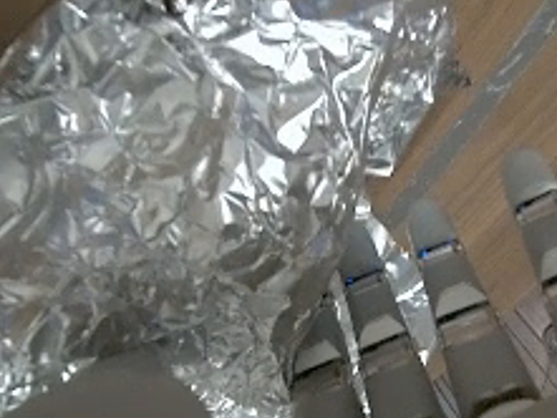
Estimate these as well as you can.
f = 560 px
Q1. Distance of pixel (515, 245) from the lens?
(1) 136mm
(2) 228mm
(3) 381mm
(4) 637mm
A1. 3

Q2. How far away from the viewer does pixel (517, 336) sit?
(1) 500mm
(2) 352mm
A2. 1

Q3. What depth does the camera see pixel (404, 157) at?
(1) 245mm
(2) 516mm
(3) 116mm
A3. 1

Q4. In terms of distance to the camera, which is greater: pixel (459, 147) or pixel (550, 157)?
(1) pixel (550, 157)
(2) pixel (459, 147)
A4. 1

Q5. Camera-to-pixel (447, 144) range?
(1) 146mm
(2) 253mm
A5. 2

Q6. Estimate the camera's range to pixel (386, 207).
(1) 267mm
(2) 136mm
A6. 1

